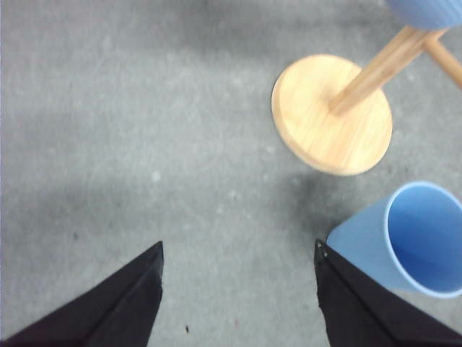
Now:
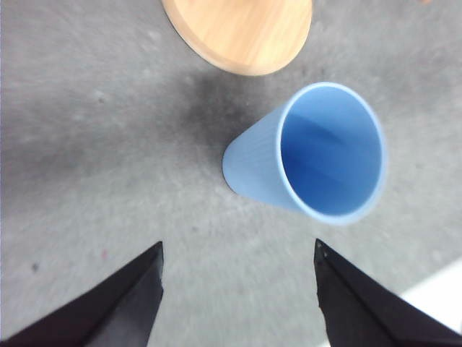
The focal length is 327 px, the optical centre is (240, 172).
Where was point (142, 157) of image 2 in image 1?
[263, 241]
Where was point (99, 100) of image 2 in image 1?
[234, 198]
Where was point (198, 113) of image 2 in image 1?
[304, 206]
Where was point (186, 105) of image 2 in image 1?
[295, 200]
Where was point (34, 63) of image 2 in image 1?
[193, 174]
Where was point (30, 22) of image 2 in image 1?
[192, 146]
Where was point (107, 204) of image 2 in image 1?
[238, 280]
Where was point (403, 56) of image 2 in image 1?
out of view
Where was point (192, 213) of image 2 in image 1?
[303, 291]
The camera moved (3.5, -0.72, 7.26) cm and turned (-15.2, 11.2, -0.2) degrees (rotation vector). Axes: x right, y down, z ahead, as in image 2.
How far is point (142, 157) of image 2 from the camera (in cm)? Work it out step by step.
Match in image 1: (263, 241)
Lens distortion: small
Corrected for the turn = (263, 241) rotated by (15.2, -11.2, 0.2) degrees = (199, 153)
Parallax in x = 199 − 142 = 57 px
Pixels from centre = 199 − 240 = -41 px
Depth = (focal length × move right − pixels from centre × move ahead) ÷ parallax = (327 × 3.5 − (-41) × 7.26) ÷ 57 = (1144.5 − (-297.66)) ÷ 57 = 1442.16 ÷ 57 = 25.3 cm
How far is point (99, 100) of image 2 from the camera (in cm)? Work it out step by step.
Match in image 1: (234, 198)
Lens distortion: small
Corrected for the turn = (234, 198) rotated by (15.2, -11.2, 0.2) degrees = (168, 110)
Parallax in x = 168 − 99 = 69 px
Pixels from centre = 168 − 240 = -72 px
Depth = (focal length × move right − pixels from centre × move ahead) ÷ parallax = (327 × 3.5 − (-72) × 7.26) ÷ 69 = (1144.5 − (-522.72)) ÷ 69 = 1667.22 ÷ 69 = 24.2 cm
